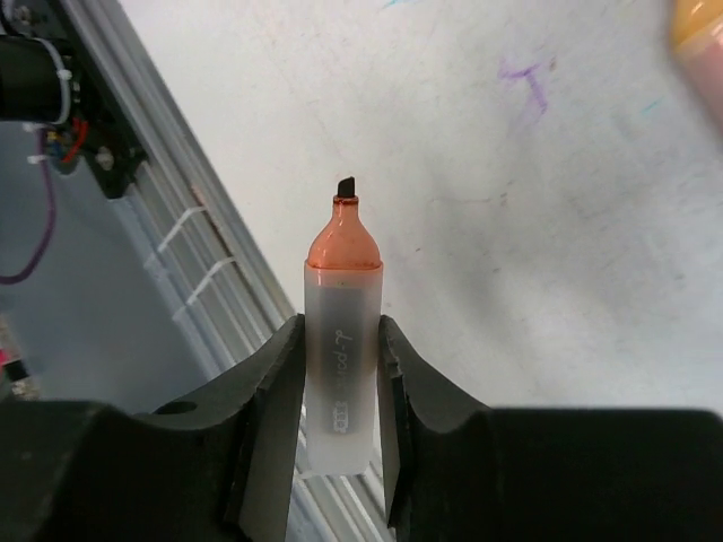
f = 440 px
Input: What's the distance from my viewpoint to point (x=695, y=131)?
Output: It's 15.6 centimetres away.
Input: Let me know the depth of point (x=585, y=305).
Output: 19.1 centimetres, roughly.
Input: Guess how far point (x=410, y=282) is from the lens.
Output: I'd estimate 23.9 centimetres.
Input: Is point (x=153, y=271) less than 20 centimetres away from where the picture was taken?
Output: no
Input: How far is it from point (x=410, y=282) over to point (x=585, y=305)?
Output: It's about 8.6 centimetres.
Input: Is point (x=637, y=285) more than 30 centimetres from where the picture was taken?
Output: no
